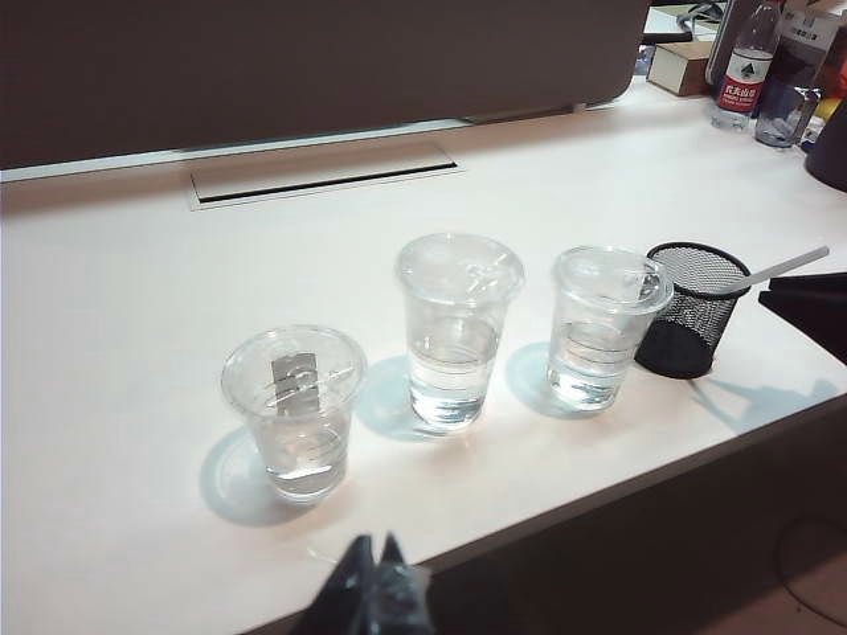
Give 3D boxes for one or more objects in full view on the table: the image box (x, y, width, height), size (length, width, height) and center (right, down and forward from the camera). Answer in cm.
- clear plastic cup: [221, 325, 146, 179]; [8.9, 7.7, 10.9]; [-8.9, 7.7, 44.0] cm

